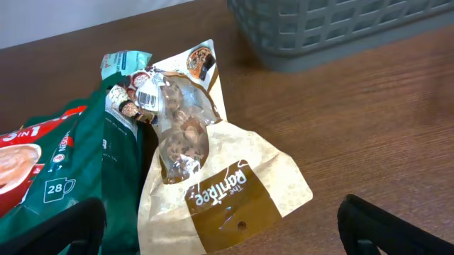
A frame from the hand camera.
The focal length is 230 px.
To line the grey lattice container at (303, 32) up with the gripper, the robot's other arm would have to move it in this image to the left.
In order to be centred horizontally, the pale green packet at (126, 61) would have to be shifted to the right.
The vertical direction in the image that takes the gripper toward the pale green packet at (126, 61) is up.
